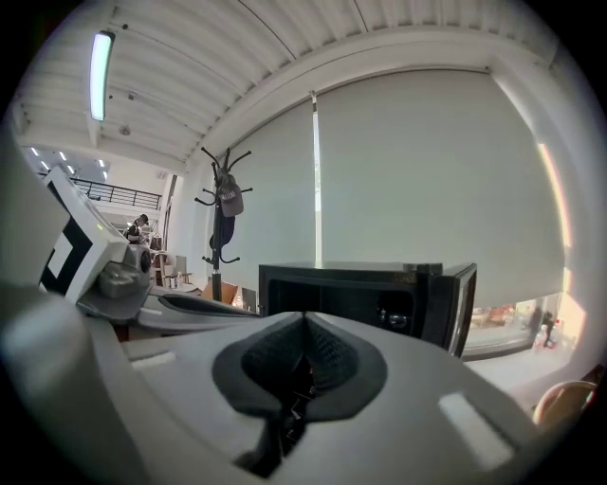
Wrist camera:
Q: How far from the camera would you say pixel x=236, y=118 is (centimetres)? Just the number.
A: 136.6
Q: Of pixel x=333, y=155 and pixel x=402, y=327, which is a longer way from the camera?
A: pixel x=333, y=155
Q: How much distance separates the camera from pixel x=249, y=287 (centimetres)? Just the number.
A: 122.8
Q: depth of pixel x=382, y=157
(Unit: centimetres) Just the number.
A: 72.8
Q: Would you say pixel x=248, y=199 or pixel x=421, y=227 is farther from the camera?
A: pixel x=248, y=199
